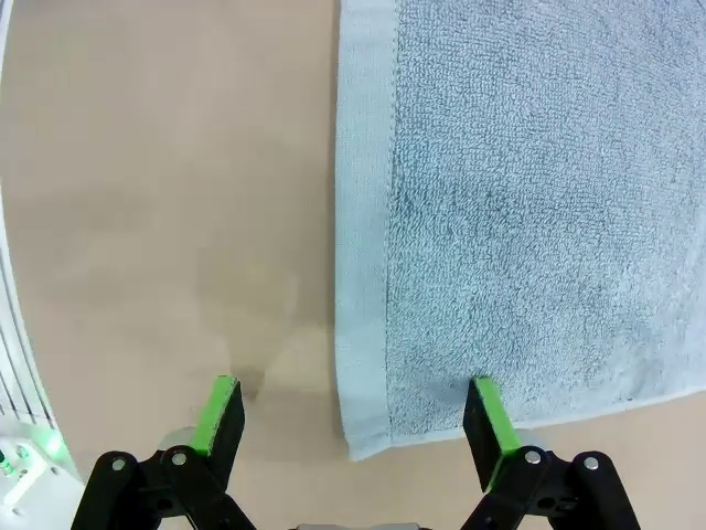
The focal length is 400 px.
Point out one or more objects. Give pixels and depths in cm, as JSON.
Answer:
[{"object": "towel", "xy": [530, 188], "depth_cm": 12.6}]

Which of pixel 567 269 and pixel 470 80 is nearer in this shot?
pixel 470 80

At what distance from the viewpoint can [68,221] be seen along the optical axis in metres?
0.124

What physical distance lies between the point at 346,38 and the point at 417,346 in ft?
0.355

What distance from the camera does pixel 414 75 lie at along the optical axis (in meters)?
0.114

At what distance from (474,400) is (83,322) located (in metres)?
0.154

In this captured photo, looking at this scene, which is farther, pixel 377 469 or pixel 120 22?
pixel 377 469

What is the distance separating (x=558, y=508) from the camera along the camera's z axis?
0.080 metres

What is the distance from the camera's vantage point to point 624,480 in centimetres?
18.2

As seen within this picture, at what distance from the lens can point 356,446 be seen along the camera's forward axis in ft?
0.518

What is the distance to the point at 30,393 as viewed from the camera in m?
0.309

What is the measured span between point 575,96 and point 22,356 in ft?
1.546

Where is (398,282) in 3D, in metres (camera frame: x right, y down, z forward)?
(0.015, 0.003, 0.135)

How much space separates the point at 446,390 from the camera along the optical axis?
15.0 centimetres

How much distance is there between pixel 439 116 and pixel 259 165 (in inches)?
2.33

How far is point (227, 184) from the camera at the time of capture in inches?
4.85

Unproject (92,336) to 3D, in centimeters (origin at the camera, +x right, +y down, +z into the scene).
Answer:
(-10.8, 2.6, 13.9)
